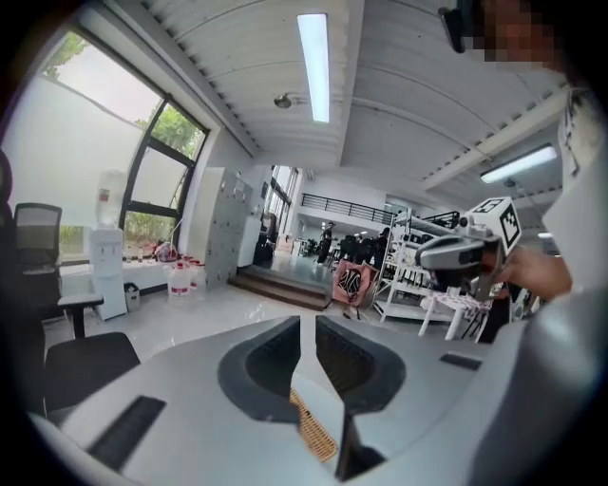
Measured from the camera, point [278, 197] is 4.42m away.
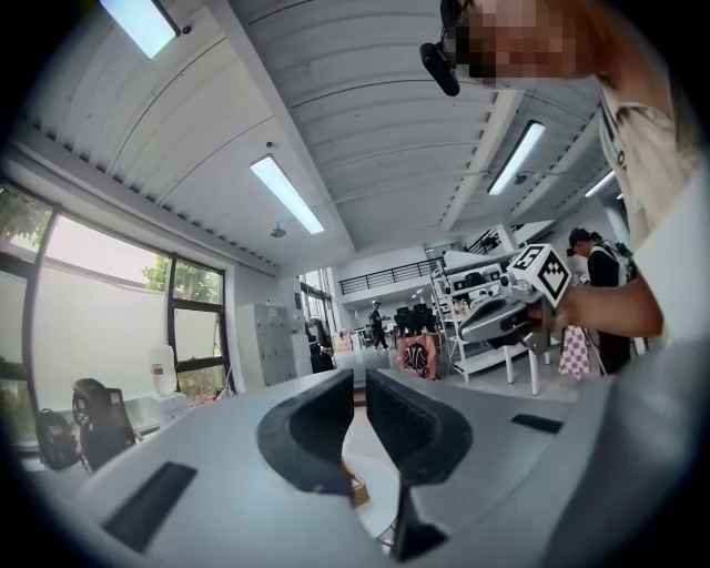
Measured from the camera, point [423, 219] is 2.99m away.
